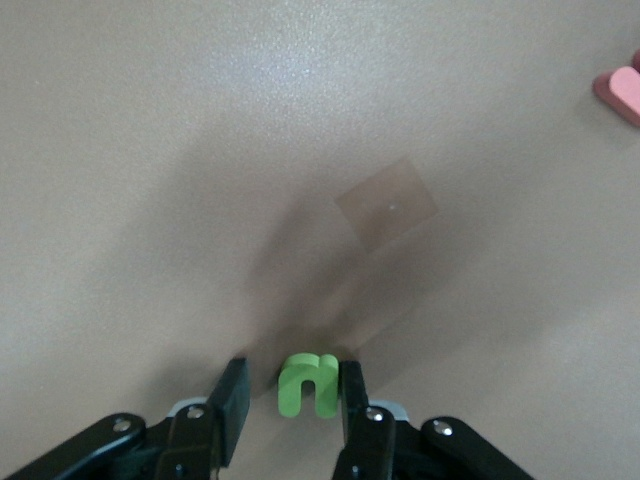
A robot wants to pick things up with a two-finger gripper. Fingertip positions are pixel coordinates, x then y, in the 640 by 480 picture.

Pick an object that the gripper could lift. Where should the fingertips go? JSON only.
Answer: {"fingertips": [[251, 379], [364, 379]]}

